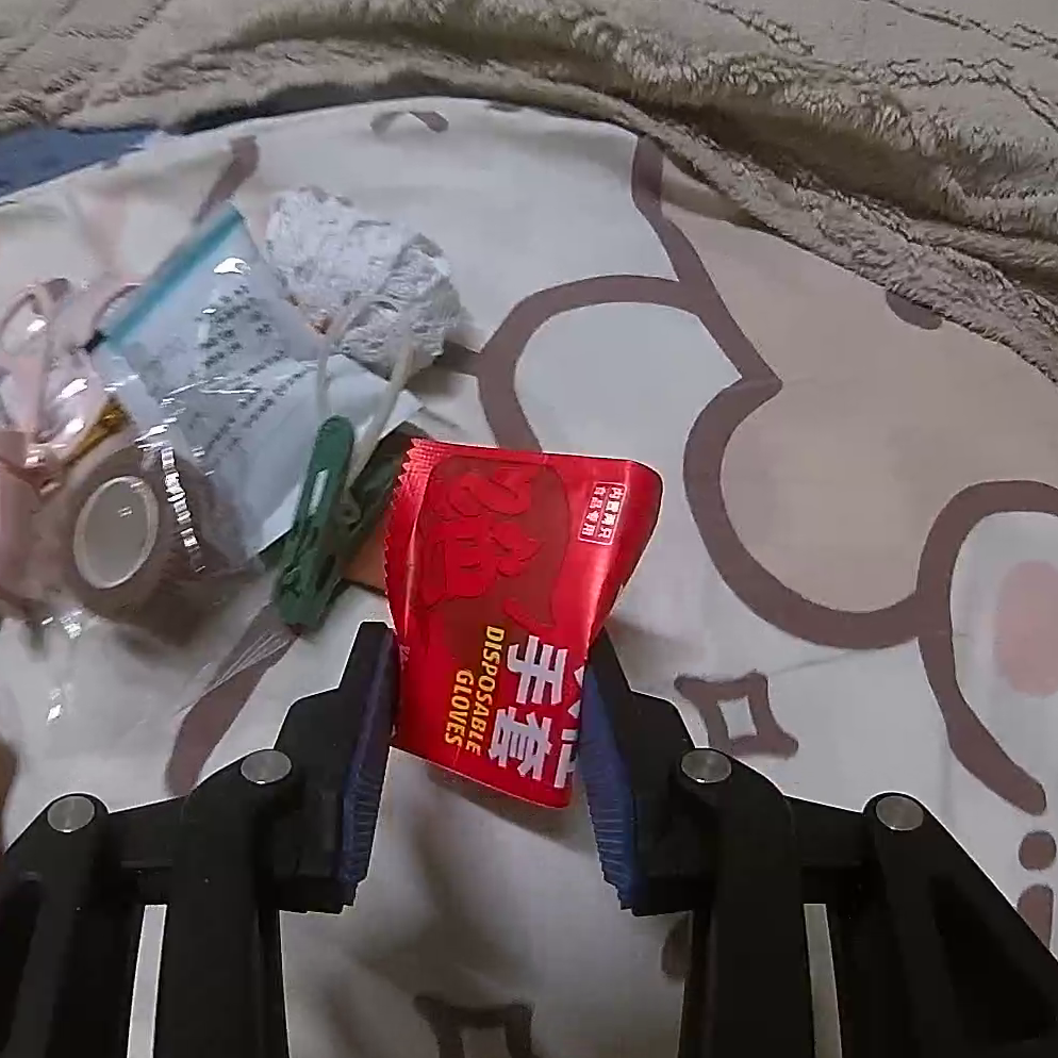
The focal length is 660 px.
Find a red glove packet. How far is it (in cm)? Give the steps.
Pixel: (510, 552)
Endpoints: (443, 766), (541, 453)
Apparent span = √((541 - 443)² + (766 - 453)²) = 328 px
Real span ≈ 5.9 cm
Distance = focal length × real span / apparent span = 660 × 5.9 / 328 = 11.9 cm
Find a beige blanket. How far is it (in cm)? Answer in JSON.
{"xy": [924, 67], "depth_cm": 17.5}
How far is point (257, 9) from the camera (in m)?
0.28
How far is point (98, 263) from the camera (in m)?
0.25
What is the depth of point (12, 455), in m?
0.16
